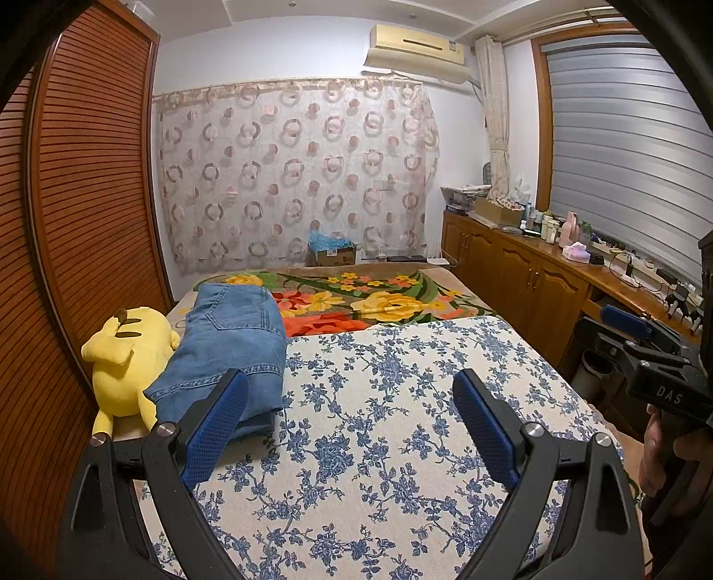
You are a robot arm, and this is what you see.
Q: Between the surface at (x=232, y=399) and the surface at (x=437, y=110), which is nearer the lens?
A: the surface at (x=232, y=399)
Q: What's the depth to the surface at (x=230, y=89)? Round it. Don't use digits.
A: one hundred forty-six centimetres
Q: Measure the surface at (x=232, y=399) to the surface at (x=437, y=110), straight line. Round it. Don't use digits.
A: two hundred forty-nine centimetres
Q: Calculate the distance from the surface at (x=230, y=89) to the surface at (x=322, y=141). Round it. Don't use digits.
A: eighty-six centimetres
